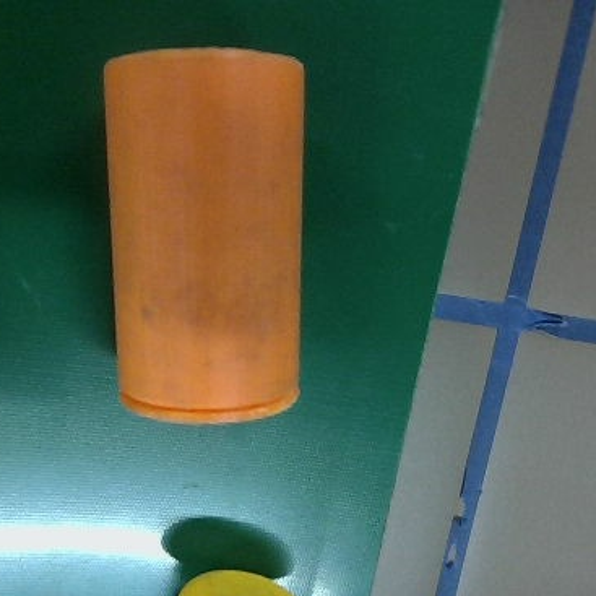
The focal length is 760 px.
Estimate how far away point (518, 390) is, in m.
0.320
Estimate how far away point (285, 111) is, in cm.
16.9
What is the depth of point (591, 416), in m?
0.332
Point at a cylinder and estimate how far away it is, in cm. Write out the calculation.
Position in the image: (205, 122)
Edge pixels: (203, 49), (203, 423)
Size in pixels = 423 - 49 = 374 px
Real size ~ 8.2 cm
Distance = focal length * real size / size in pixels = 760 * 8.2 / 374 = 16.7 cm
